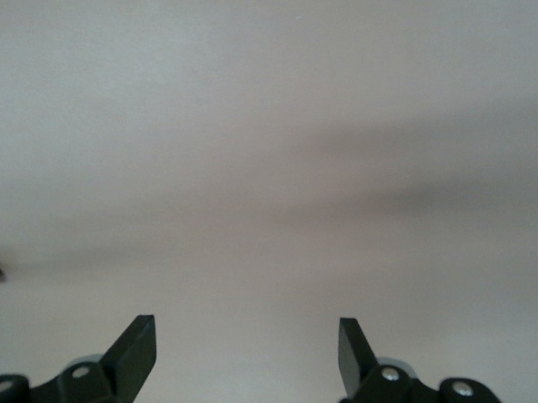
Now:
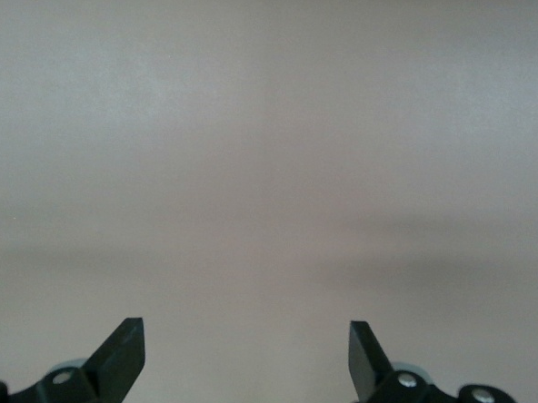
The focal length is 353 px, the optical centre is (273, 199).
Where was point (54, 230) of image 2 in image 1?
[182, 258]
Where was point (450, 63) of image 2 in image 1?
out of view
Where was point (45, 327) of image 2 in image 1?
[188, 361]
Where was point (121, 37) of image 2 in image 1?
[232, 1]
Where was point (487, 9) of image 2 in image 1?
out of view
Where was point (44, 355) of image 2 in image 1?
[192, 388]
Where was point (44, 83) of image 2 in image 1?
[142, 82]
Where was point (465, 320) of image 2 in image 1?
out of view
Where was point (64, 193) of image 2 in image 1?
[186, 215]
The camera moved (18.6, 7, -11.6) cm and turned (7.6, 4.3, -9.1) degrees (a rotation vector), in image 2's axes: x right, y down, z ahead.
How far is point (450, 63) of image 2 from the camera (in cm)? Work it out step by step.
Same point in image 1: out of view, so can't triangulate
Estimated depth ≈ 52.4 cm
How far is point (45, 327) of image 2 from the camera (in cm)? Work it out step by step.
Same point in image 1: (188, 361)
Lens distortion: small
Without the rotation = (188, 361) rotated by (-7.6, -4.3, 9.1) degrees = (121, 407)
Disparity in y = 407 - 327 = 80 px
Pixels from centre = 407 - 199 = 208 px
Depth = (focal length * move down - pixels from centre * move ahead) / disparity = (353 * 7 - 208 * (-11.6)) / 80 = (2471 - (-2412.8)) / 80 = 4883.8 / 80 = 61.0 cm
